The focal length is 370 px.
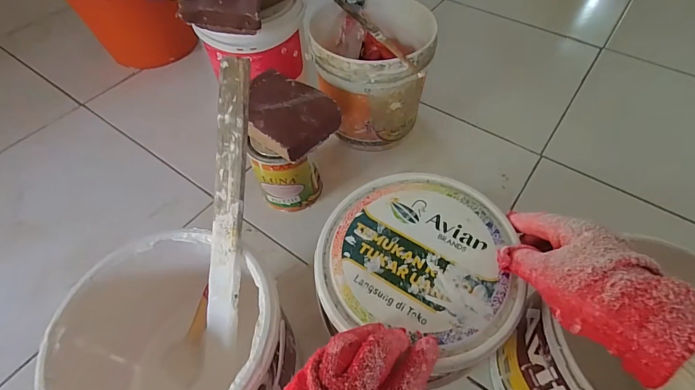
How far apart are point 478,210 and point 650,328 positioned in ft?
0.495

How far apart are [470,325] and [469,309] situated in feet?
0.041

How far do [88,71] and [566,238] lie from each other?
1.461 meters

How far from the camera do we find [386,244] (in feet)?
1.060

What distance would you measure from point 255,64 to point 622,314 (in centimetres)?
57.9

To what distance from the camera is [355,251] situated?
32.1cm

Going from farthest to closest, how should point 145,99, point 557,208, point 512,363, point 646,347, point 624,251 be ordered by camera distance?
point 145,99
point 557,208
point 512,363
point 624,251
point 646,347

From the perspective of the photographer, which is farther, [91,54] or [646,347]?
[91,54]

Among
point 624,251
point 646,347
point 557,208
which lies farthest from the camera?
point 557,208

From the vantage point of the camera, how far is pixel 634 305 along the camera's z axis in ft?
0.706

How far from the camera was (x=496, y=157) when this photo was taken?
662 millimetres

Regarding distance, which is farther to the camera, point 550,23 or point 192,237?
point 550,23

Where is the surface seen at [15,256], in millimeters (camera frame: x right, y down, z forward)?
(-501, 93, 572)

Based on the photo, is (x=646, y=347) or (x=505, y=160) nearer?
(x=646, y=347)

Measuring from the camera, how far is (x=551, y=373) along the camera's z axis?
0.310 metres

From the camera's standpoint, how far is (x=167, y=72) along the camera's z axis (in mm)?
837

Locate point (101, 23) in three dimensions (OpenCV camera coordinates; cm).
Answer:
(-46.9, -32.9, 71.4)

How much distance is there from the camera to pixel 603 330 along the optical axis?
0.736ft

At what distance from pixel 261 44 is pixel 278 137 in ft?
0.692

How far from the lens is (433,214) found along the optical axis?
33.7cm

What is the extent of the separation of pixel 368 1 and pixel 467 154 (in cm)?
32.5

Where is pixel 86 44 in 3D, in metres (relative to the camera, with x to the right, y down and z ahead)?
(-0.833, -0.481, 1.197)

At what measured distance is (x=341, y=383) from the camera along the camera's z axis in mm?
222
